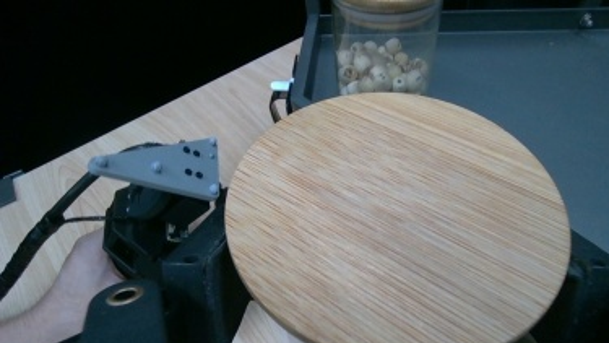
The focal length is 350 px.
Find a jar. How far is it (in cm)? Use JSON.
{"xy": [384, 28], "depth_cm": 18.7}
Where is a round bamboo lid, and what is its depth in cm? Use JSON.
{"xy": [398, 221], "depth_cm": 6.7}
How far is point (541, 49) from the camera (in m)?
0.298
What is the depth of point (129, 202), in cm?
23.0
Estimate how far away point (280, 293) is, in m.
0.060
